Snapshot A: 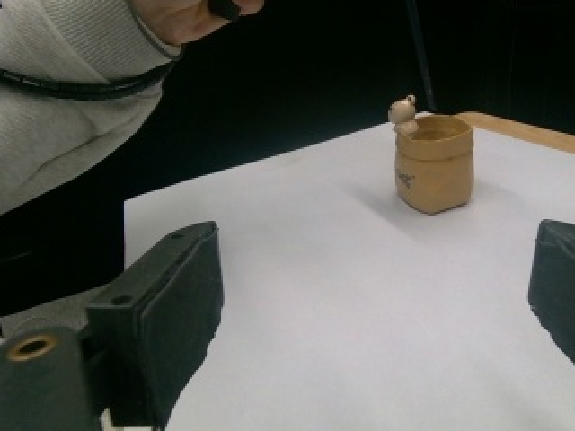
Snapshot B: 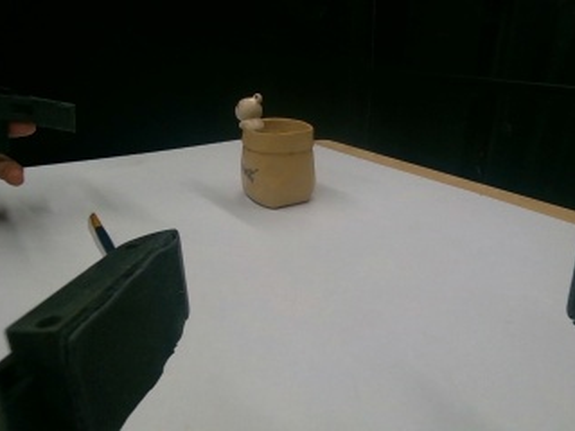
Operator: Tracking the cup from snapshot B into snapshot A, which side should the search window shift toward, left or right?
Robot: Right.
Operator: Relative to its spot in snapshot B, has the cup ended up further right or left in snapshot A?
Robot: Right.
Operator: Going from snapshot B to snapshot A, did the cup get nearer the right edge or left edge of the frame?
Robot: Right edge.
